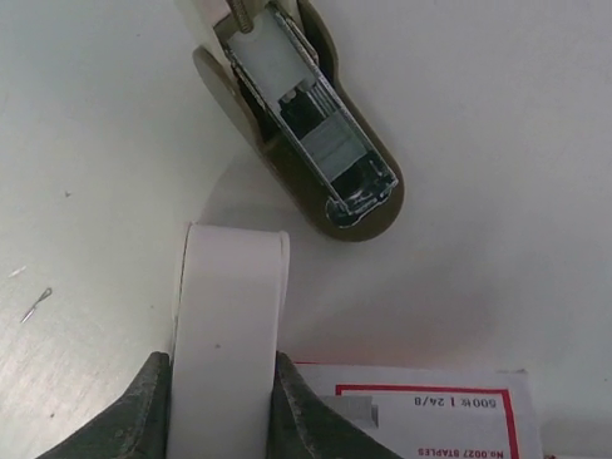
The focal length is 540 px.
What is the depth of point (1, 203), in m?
0.151
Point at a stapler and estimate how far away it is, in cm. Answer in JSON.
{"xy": [265, 57], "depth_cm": 12.7}
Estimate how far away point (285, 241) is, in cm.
12.6
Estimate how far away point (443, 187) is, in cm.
15.1
